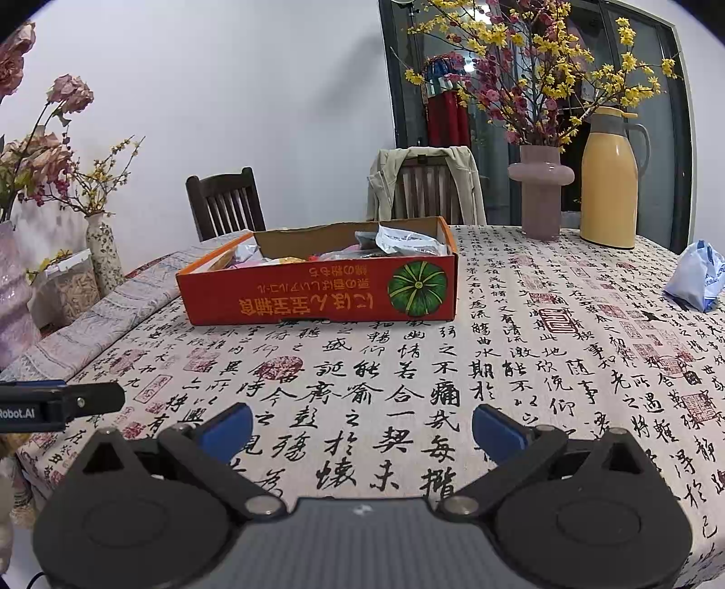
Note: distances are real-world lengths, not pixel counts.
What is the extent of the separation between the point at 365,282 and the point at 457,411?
162 mm

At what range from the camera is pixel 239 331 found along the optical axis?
1.202 feet

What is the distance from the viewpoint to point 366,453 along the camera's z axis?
197mm

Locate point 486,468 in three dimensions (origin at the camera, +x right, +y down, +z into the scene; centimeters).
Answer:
(7.1, 8.1, 17.3)

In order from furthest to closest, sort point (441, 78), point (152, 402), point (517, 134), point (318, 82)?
point (318, 82) > point (441, 78) > point (517, 134) > point (152, 402)

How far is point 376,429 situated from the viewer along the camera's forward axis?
0.705 feet

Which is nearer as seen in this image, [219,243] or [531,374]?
[531,374]

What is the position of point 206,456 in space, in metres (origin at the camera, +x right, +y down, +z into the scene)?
(-0.038, 0.031, 0.070)

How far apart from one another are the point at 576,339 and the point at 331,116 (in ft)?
6.488

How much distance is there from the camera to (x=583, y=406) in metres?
0.201

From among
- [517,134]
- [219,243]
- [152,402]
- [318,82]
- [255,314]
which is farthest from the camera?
[318,82]

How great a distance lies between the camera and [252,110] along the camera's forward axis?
1.283 metres

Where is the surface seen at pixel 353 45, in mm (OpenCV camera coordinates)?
(-64, -1740, 1550)

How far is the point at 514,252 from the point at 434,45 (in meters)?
1.963

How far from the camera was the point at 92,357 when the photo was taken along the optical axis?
0.335 metres

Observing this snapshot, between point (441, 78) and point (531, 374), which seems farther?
point (441, 78)

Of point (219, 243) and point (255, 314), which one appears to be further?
point (219, 243)

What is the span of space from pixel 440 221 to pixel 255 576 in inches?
19.35

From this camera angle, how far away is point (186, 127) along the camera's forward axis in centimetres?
90.6

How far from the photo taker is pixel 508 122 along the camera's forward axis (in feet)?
1.813

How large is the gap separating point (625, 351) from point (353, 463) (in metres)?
0.267

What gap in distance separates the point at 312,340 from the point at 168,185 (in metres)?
0.912

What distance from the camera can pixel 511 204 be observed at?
1.954 metres
